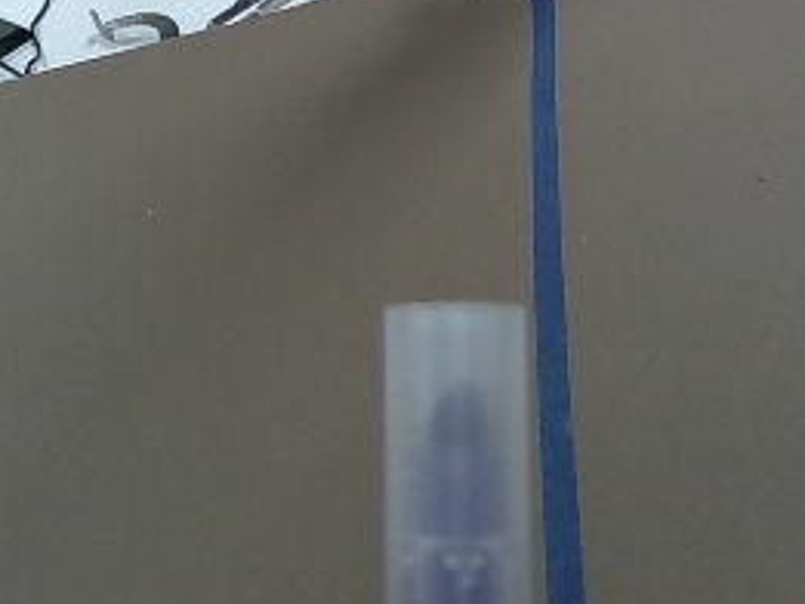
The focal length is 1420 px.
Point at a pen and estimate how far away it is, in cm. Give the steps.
Position in the image: (461, 599)
Edges: (387, 571), (535, 571)
Apparent size = 535 − 387 = 148 px
Actual size ≈ 1.5 cm
Distance from the camera = focal length × actual size ÷ apparent size = 1420 × 1.5 ÷ 148 = 14.4 cm
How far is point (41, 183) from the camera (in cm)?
65.5
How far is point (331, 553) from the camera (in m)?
0.411
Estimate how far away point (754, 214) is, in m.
0.471
